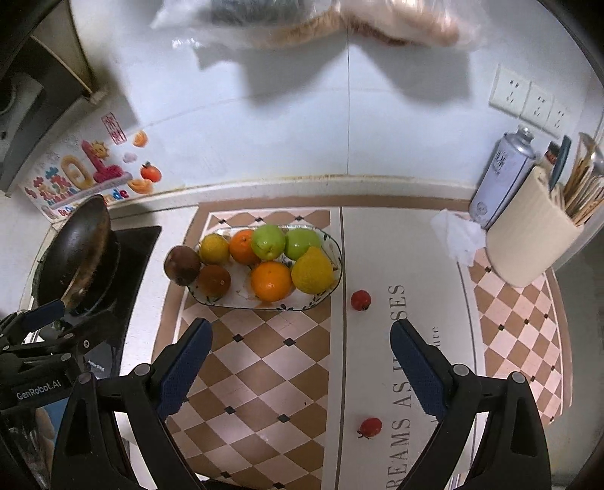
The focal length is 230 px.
**Question:** How big is the depth gap between the point at (417, 168) and the point at (393, 414)? Answer in mm. A rough figure will do. Just the number.
**Answer:** 151

**Question:** How big is the depth gap between the point at (161, 151) and the point at (338, 93)? Answer in mm. A rough figure will do. Just the number.
**Answer:** 94

**Question:** From this vantage point, how far off is the point at (403, 262)? Answer in mm. A rough figure will do. Just the number.
**Answer:** 384

**Question:** What's the distance from my viewpoint to the point at (150, 148)? Answer in mm. A rough figure will do. Just the number.
**Answer:** 379

